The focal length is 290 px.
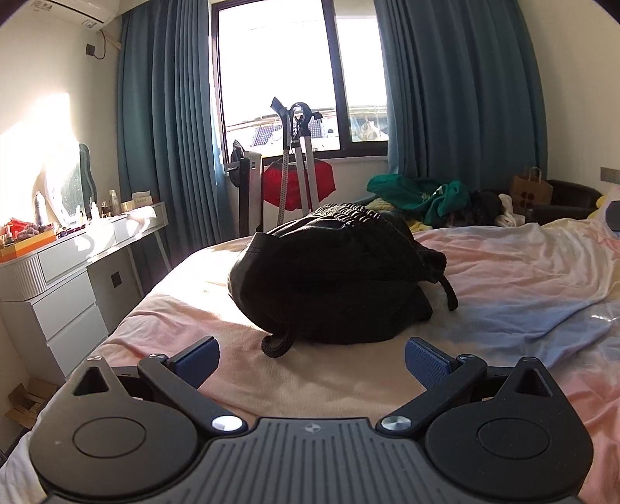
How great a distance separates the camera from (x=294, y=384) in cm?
27.9

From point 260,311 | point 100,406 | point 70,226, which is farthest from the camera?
point 70,226

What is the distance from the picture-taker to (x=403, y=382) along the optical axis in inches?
10.92

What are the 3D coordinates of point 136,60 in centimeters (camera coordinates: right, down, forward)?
(-129.9, -152.0, 138.1)

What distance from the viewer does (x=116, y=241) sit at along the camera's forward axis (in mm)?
1207

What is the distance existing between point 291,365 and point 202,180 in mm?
1715

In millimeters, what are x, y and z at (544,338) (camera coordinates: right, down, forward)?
(316, 96, 298)

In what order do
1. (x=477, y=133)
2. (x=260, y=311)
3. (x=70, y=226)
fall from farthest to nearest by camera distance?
(x=477, y=133)
(x=70, y=226)
(x=260, y=311)

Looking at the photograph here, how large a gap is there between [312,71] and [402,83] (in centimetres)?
64.8

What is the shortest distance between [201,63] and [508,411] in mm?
2139

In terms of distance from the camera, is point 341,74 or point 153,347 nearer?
point 153,347

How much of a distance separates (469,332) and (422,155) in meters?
1.584

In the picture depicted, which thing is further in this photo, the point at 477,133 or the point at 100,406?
the point at 477,133

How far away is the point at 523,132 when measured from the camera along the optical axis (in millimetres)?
1491

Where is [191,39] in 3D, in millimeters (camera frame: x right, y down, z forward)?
(-855, -1581, 1378)

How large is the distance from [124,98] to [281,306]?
2.178 m

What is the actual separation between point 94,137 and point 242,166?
4.269ft

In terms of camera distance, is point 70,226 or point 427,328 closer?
point 427,328

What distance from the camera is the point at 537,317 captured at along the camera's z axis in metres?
0.347

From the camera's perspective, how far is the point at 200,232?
182.2cm

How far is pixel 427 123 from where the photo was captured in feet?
5.085

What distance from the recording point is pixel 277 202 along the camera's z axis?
1450 millimetres

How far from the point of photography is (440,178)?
1678 mm
